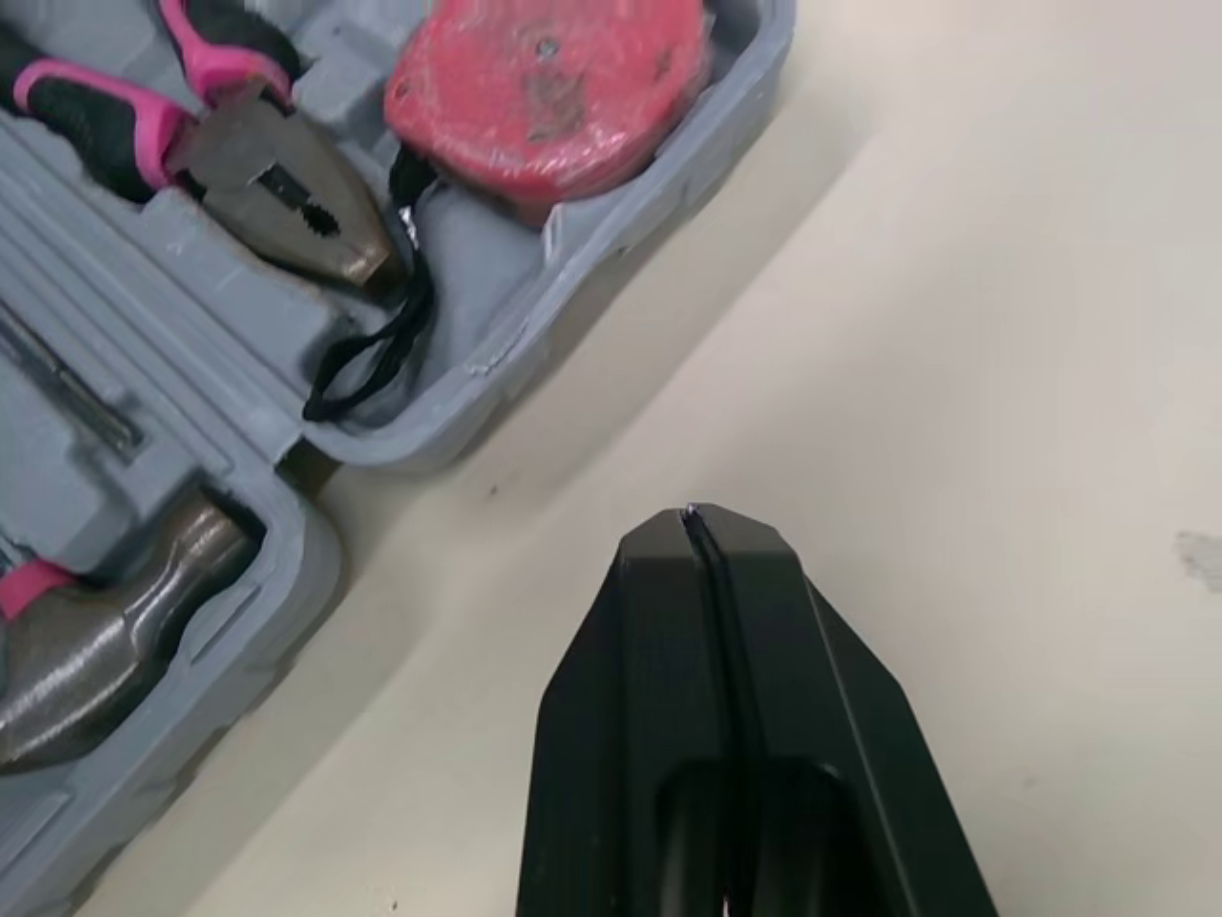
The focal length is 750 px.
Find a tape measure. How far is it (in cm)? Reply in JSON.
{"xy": [543, 81], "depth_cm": 14.2}
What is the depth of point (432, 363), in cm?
14.2
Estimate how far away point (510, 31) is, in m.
0.147
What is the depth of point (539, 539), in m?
0.136
